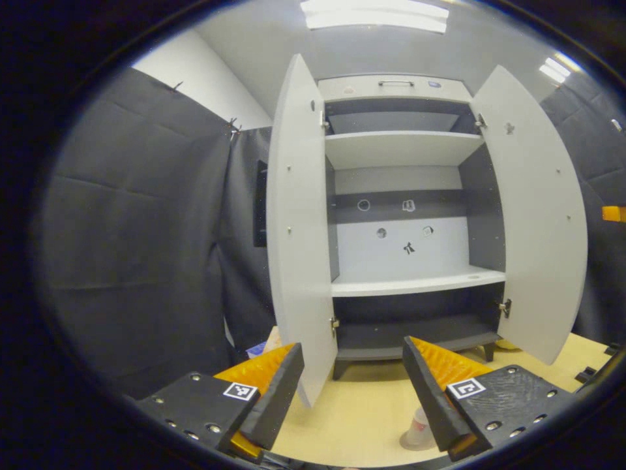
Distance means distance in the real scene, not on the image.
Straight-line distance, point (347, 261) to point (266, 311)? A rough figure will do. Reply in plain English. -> I get 662 mm.
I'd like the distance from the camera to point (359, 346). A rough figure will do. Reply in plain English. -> Roughly 496 mm.
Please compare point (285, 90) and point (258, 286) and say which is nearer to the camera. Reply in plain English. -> Point (285, 90), it seems.
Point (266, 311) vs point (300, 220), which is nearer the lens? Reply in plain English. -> I'd say point (300, 220).
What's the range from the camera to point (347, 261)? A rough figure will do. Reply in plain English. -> Estimated at 790 mm.
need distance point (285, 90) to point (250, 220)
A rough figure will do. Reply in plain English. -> About 954 mm apart.
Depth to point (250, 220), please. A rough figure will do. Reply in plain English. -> Maybe 1164 mm.
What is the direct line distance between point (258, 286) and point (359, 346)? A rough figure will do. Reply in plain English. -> Around 771 mm.
